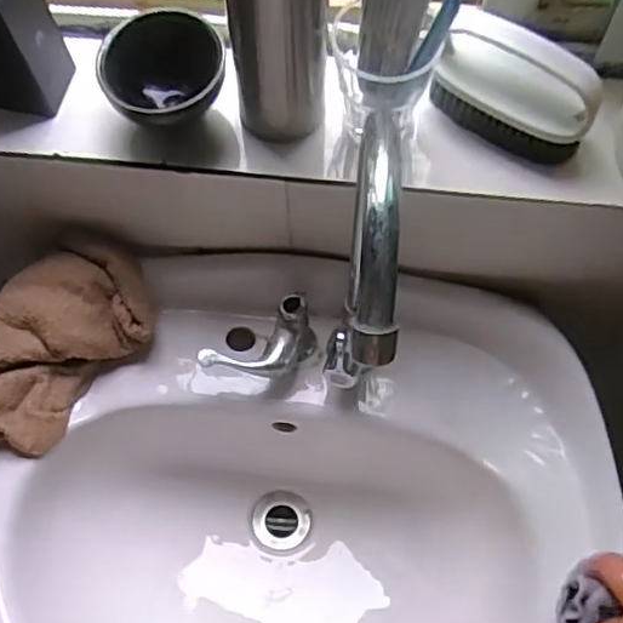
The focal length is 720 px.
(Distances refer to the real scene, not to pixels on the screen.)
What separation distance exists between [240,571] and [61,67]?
1.333ft

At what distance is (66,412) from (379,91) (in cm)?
36.0

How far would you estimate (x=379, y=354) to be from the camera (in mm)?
347

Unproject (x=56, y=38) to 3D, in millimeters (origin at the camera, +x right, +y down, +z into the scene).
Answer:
(-184, -190, 544)

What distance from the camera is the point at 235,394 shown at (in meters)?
0.621

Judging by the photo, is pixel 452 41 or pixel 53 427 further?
pixel 53 427

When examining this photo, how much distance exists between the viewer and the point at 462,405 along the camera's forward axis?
61.9cm

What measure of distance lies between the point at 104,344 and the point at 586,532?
0.423 m

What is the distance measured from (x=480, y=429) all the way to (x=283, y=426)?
0.171 metres

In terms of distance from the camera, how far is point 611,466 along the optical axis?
56.2cm

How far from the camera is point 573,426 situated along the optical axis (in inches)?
23.03

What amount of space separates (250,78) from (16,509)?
38.3cm

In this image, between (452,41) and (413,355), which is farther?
(413,355)

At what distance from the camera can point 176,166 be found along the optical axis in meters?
0.538

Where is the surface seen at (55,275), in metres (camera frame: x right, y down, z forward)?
(-0.216, -0.026, 0.604)

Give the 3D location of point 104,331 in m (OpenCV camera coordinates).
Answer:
(-0.176, 0.021, 0.607)

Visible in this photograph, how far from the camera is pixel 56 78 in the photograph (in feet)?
1.815

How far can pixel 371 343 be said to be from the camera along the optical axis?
34.7 cm

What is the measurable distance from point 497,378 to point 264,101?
0.293 meters

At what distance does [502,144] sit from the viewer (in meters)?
0.554
